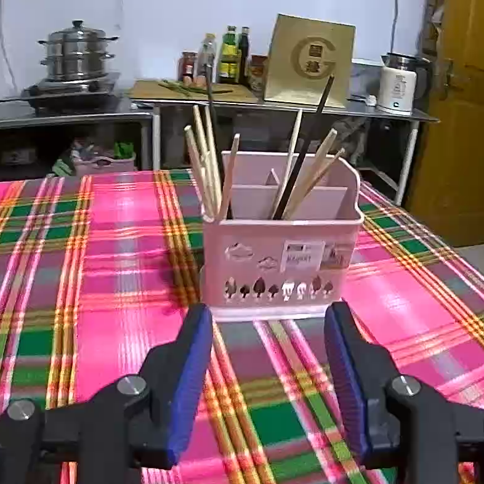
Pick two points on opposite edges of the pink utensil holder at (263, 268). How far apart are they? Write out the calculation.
Real size ~ 13.8 cm
Edges: (203, 234), (356, 241)
Size in the image = sqrt((356 - 203)**2 + (241 - 234)**2) = 153 px
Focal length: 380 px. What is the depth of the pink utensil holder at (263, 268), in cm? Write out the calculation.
Distance from the camera = focal length * real size / size in the image = 380 * 13.8 / 153 = 34.3 cm
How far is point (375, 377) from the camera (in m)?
0.077
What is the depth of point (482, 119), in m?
1.570
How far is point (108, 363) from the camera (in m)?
0.290
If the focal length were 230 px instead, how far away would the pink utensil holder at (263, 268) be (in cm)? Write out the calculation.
Distance from the camera = focal length * real size / size in the image = 230 * 13.8 / 153 = 20.7 cm
